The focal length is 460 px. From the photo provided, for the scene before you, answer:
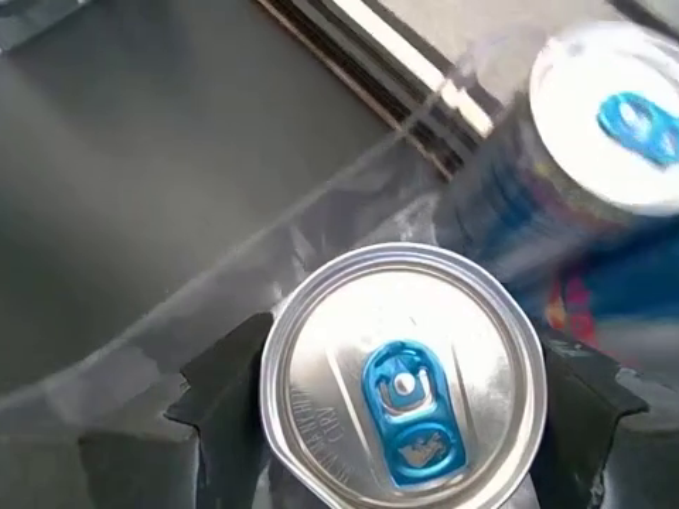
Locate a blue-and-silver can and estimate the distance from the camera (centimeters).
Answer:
[401,375], 8.5 centimeters

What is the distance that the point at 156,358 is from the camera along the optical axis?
0.221m

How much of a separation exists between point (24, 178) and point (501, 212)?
0.793 feet

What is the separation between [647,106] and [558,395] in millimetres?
83

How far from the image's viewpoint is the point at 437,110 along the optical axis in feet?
0.845

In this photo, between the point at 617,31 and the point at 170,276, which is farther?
the point at 170,276

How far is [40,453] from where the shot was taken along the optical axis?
3.5 cm

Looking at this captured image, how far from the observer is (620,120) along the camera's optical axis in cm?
11.3

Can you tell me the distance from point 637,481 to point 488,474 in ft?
0.083

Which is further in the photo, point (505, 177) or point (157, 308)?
point (157, 308)

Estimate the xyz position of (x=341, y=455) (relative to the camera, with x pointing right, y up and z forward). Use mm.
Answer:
(0, -35, 80)

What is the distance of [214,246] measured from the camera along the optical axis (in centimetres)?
23.9

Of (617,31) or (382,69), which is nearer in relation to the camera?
(617,31)

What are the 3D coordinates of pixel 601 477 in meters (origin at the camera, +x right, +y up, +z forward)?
(0.036, -0.031, 0.064)

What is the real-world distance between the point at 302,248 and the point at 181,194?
7.1 cm

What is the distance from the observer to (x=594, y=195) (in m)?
0.108

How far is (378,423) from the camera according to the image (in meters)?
0.082

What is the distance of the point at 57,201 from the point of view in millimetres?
240
